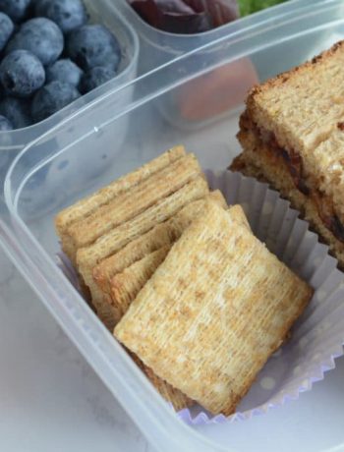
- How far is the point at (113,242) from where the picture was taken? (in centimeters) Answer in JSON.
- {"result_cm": 32.1}
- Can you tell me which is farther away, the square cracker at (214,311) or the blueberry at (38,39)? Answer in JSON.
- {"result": "blueberry"}
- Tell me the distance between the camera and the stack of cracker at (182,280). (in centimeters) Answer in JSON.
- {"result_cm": 30.9}
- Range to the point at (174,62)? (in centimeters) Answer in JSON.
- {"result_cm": 36.2}
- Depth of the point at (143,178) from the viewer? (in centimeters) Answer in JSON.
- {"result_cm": 33.7}
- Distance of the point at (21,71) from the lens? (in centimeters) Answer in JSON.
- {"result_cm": 35.5}
